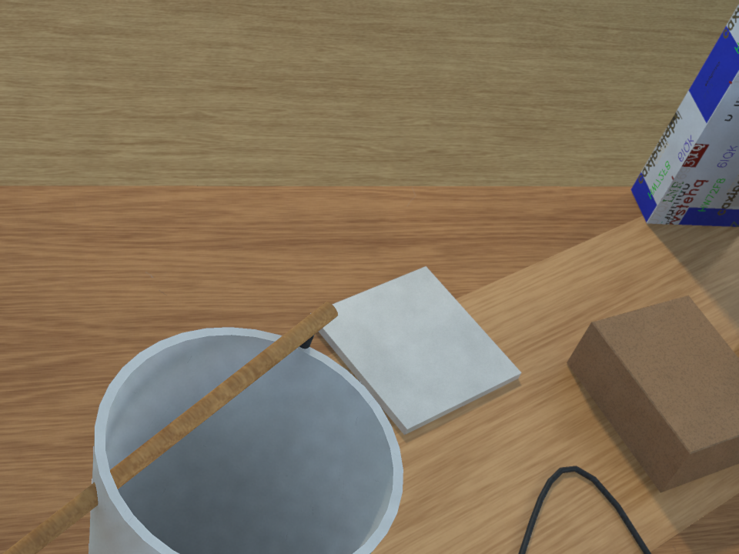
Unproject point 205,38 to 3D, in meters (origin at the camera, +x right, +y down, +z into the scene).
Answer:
(-0.287, -0.417, 2.518)

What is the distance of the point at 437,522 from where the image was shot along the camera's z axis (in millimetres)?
833

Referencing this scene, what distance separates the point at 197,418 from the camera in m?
0.413

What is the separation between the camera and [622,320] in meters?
0.929

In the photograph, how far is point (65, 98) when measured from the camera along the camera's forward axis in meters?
2.312

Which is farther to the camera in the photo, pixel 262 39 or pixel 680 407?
pixel 262 39

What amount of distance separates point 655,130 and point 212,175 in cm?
91.0

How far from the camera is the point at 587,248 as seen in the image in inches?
40.79

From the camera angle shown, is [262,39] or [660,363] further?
[262,39]

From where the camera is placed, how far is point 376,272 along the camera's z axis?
37.69 inches

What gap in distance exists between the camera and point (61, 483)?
779mm

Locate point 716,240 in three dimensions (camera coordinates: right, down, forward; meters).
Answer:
(0.262, -0.028, 1.085)

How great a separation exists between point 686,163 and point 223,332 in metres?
0.662

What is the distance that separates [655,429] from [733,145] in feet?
0.812

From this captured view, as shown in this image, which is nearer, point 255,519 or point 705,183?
point 255,519

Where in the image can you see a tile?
(416,349)

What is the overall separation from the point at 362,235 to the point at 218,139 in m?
1.408

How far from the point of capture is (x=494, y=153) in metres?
2.534
